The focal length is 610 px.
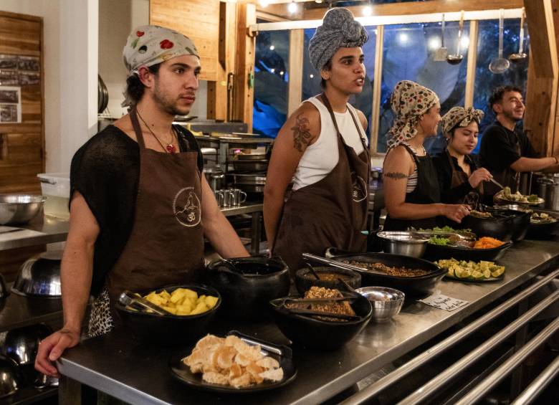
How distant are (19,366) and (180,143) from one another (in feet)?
6.38

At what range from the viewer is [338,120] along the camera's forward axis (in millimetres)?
2912

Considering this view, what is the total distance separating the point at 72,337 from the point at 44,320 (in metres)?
1.82

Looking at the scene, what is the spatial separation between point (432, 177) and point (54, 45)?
4.18 metres

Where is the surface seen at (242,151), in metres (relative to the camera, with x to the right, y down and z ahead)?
(-0.34, -0.47, 5.67)

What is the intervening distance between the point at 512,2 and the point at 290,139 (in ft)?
21.4

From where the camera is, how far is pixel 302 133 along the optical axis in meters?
2.85

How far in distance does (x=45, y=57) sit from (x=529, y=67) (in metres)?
4.92

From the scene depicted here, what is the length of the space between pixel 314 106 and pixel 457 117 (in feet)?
5.13

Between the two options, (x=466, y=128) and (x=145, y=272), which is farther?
(x=466, y=128)

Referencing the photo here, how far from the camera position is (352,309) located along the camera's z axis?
1759 millimetres

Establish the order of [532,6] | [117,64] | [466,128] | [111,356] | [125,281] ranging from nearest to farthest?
[111,356]
[125,281]
[466,128]
[532,6]
[117,64]

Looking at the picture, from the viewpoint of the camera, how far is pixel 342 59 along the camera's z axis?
2.81 meters

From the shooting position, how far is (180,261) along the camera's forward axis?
2.15 metres

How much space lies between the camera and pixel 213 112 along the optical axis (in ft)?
27.9

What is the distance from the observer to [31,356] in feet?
11.6

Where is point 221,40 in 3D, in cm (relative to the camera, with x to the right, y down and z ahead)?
(-80, -225, 849)

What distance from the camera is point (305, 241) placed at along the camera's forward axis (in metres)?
2.84

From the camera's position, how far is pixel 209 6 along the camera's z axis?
8062 millimetres

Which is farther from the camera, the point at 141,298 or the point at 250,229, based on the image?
the point at 250,229

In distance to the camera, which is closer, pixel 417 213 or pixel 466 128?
pixel 417 213

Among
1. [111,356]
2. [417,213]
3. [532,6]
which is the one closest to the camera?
[111,356]

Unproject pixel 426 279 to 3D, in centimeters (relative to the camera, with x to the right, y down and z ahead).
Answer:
(51, 27, 213)
